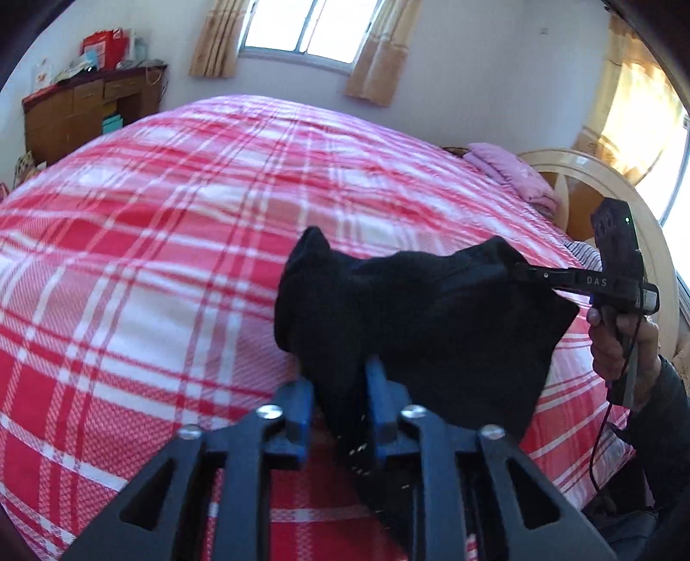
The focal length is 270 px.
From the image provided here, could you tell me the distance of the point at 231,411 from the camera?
105 mm

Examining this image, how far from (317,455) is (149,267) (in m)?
0.144

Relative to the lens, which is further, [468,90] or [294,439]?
[468,90]

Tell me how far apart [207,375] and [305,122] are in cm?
74.5

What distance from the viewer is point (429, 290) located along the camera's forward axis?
145mm

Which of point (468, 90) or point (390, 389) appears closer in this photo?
point (390, 389)

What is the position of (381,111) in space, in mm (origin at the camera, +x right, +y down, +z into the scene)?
(375, -1529, 1816)

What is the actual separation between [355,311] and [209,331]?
7.7 cm

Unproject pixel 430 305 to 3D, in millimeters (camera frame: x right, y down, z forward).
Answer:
(52, 7, 141)

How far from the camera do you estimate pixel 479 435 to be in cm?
6.4

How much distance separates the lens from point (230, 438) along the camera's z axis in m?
0.064

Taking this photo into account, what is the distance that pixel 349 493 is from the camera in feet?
0.333

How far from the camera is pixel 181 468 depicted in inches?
1.96

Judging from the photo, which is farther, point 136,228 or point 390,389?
point 136,228

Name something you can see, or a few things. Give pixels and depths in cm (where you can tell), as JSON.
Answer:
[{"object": "red plaid bed", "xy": [173, 259], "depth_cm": 14.7}, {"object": "pink folded blanket", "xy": [513, 173], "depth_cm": 105.8}, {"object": "cream headboard", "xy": [604, 181]}, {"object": "black pants", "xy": [431, 311], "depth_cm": 14.0}]

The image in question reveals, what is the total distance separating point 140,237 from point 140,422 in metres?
0.129

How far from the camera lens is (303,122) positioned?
62.8 cm

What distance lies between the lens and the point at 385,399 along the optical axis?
85 millimetres
